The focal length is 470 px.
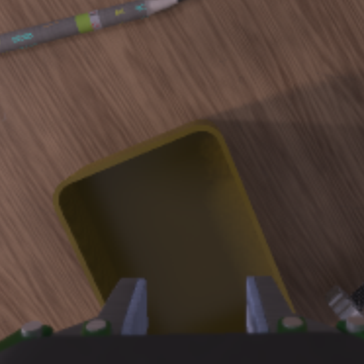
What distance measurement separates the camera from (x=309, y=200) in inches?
10.46

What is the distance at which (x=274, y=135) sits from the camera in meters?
0.259

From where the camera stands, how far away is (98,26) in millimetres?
243

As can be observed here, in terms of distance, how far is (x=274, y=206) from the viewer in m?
0.267
